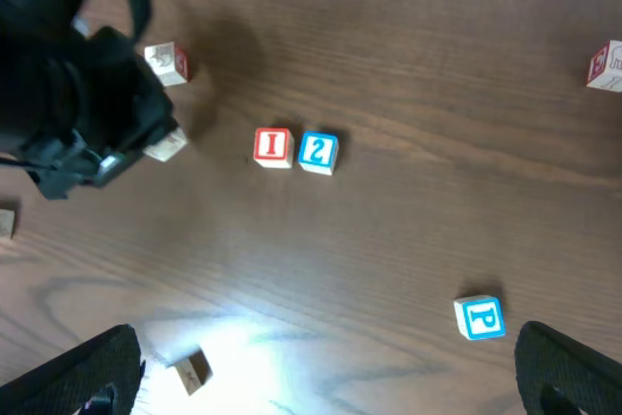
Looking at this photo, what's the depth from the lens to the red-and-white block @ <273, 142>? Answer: ~34.7 centimeters
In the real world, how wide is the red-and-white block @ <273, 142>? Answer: ~3.5 centimeters
